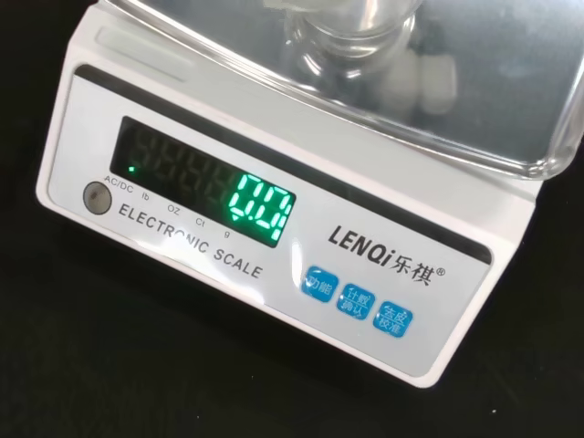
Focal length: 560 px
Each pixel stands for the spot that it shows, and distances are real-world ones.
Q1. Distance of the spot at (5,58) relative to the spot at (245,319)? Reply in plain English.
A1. About 6.9 inches.

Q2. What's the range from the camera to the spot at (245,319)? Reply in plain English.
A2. 10.1 inches from the camera.

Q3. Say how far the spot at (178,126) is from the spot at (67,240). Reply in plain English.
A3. I get 3.5 inches.

